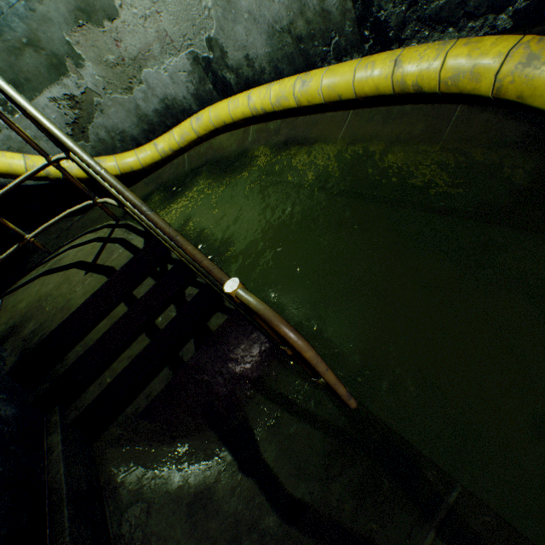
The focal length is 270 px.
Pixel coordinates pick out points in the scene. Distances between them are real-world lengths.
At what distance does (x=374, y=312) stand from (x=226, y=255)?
1951mm

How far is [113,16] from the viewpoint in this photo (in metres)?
4.25

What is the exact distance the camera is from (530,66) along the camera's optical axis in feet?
6.27

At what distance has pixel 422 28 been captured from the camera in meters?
2.66

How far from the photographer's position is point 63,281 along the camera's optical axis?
2.51 m

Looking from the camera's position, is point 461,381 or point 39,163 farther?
point 39,163

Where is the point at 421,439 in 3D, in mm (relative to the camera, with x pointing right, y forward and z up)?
(803, 1472, -904)

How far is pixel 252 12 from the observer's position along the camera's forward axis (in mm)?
3629

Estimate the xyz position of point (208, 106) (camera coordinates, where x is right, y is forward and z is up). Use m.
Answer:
(-1.20, 5.11, 3.12)

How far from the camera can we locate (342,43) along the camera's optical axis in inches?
129

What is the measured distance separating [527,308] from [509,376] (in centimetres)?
45

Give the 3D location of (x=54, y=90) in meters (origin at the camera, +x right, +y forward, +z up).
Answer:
(-3.86, 4.81, 3.21)

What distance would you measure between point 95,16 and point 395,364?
6.33 m

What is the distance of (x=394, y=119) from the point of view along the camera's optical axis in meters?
2.99

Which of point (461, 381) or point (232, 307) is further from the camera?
point (232, 307)

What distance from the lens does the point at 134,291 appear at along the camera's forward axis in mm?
2150

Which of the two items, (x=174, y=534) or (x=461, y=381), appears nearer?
(x=174, y=534)

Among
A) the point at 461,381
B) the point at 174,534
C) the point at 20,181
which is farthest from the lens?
the point at 20,181

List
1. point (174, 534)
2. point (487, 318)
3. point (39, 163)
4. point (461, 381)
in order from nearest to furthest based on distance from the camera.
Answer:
point (174, 534) < point (461, 381) < point (487, 318) < point (39, 163)

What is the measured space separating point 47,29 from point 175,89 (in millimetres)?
1977

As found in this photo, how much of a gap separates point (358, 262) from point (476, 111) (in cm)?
173

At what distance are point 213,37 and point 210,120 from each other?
114cm

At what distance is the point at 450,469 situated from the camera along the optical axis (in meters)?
1.35
